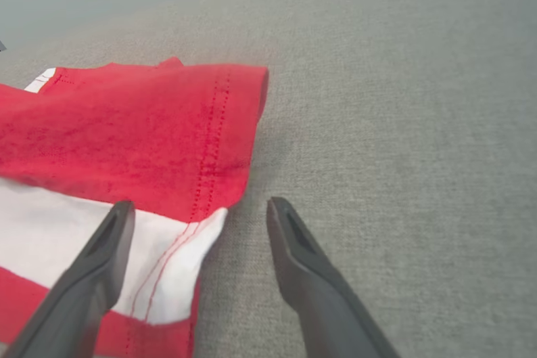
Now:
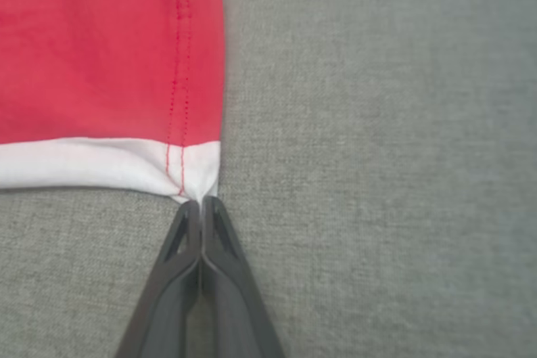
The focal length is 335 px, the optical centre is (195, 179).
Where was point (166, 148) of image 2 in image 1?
moved
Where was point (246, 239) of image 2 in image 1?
moved
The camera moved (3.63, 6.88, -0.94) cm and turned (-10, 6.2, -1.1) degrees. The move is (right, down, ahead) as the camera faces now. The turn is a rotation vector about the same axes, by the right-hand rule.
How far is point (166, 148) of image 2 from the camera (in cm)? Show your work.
Match in image 1: it moved, so can't triangulate
Depth ≈ 10.2 cm
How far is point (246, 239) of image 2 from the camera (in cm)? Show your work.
Match in image 1: it moved, so can't triangulate
Depth ≈ 8.9 cm
